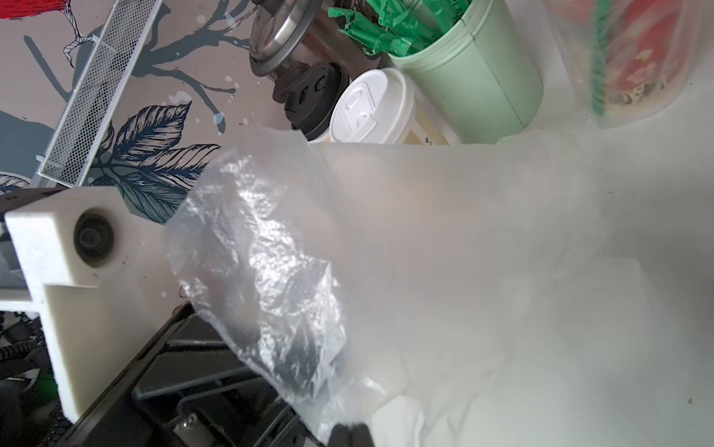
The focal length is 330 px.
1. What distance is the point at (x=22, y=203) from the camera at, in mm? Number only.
119
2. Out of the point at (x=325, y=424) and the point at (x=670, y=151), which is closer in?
point at (x=325, y=424)
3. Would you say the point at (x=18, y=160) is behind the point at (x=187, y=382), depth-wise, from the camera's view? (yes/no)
Yes
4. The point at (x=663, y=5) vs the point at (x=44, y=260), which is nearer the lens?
point at (x=44, y=260)
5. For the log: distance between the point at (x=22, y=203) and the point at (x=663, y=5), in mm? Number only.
350
